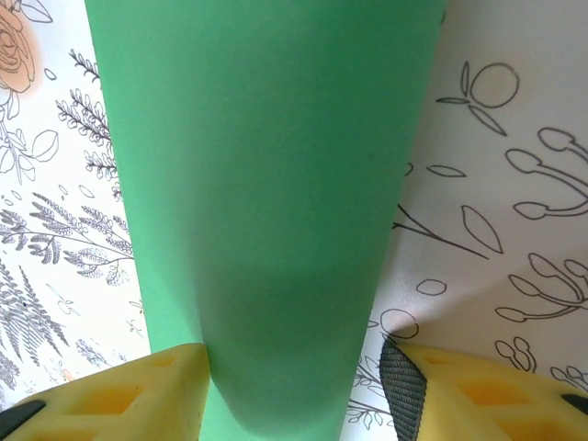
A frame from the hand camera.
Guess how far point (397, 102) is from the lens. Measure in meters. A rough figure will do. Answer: 0.06
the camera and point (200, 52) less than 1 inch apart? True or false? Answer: False
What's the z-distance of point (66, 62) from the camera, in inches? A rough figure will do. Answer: 4
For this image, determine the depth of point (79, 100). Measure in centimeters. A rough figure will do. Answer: 10
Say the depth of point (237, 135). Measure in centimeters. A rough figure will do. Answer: 7
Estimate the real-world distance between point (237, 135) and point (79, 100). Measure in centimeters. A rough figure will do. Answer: 6
